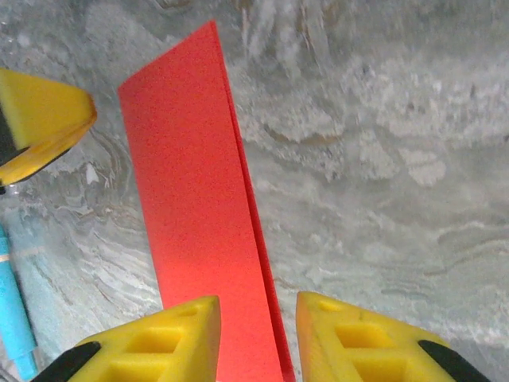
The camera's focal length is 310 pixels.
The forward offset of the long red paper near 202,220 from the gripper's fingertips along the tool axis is 9 cm.
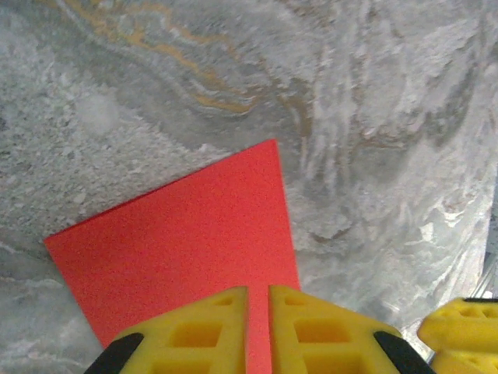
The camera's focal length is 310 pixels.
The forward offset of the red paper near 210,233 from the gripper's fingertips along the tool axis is 4 cm.
